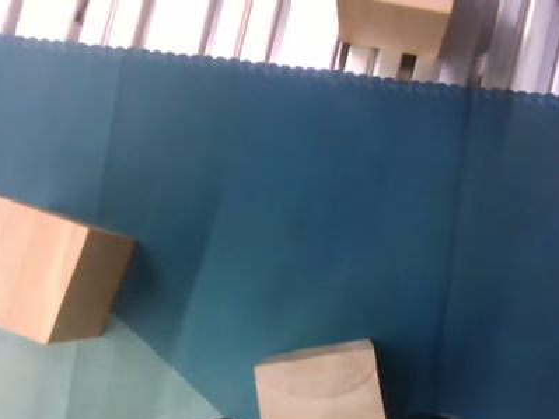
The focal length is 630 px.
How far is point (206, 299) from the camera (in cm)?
36.5
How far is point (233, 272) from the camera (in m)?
0.365
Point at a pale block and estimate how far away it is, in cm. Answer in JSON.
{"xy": [402, 25], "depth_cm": 33.7}
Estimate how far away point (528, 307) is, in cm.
35.6
